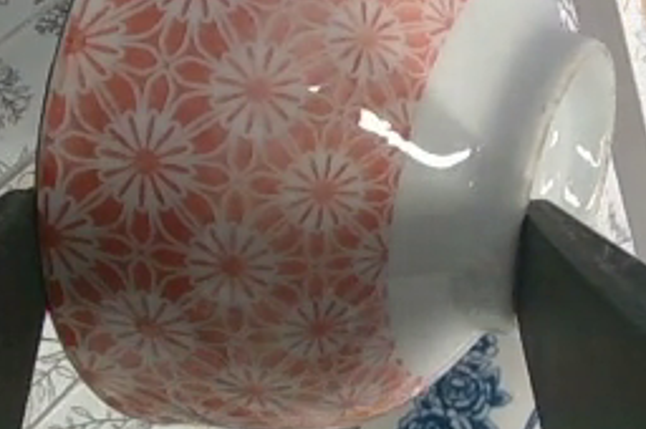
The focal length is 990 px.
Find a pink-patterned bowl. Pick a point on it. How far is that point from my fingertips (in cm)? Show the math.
Where the fingertips would meet: pixel (278, 222), depth: about 14.9 cm
Pink-patterned bowl: pixel (321, 79), depth: about 13.1 cm
Forward = object depth - fingertip depth = 13.1 - 14.9 = -1.8 cm
Right of the fingertips: about 0.6 cm
Down from the fingertips: about -2.1 cm
Straight-line distance = sqrt(forward^2 + right^2 + down^2) = sqrt((-1.8)^2 + 0.6^2 + (-2.1)^2) = 2.8 cm
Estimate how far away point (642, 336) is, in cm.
9.5
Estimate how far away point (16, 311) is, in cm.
13.2
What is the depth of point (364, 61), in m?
0.131
